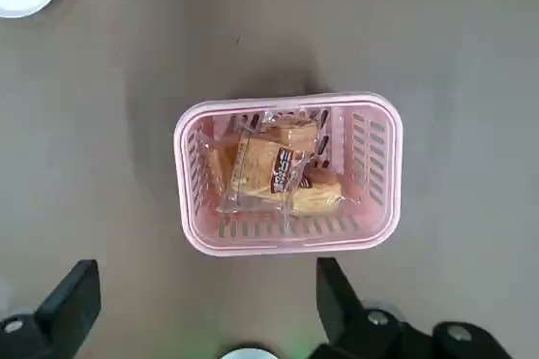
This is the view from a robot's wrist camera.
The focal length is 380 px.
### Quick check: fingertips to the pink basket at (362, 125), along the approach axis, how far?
The remaining forward travel before the fingers are even with the pink basket at (362, 125) is 0.375 m.

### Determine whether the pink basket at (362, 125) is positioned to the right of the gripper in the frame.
yes

